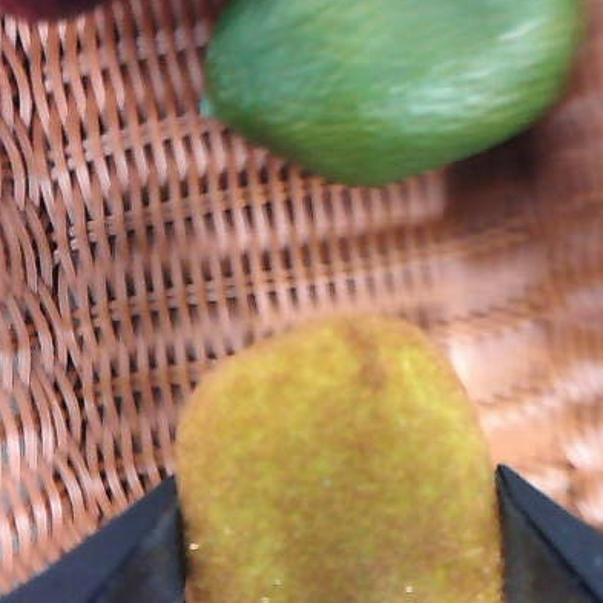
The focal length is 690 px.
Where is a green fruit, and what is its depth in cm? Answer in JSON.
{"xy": [395, 60], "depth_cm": 13.6}
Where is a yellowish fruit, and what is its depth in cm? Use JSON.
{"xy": [341, 507], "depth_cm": 9.8}
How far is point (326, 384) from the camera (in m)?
0.101
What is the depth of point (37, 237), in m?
0.185
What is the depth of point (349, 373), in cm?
10.2
